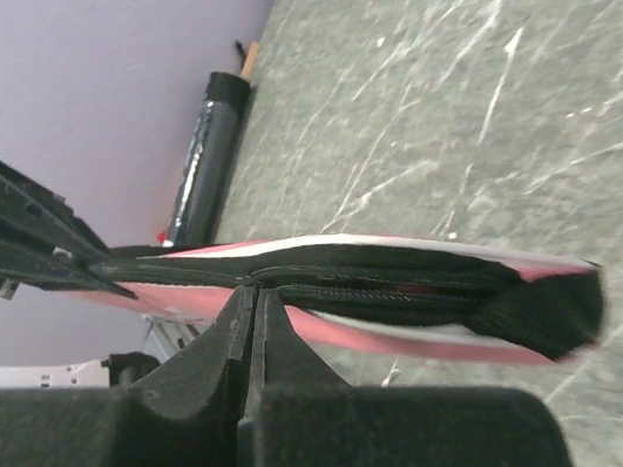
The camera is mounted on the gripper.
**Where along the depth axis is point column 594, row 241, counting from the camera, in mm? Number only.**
334

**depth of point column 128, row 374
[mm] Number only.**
565

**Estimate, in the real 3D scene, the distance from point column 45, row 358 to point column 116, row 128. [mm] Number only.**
397

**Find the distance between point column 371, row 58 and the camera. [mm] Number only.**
573

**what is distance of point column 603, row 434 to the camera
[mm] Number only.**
304

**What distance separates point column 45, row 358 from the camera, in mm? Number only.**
812

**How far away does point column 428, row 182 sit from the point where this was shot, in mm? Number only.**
458

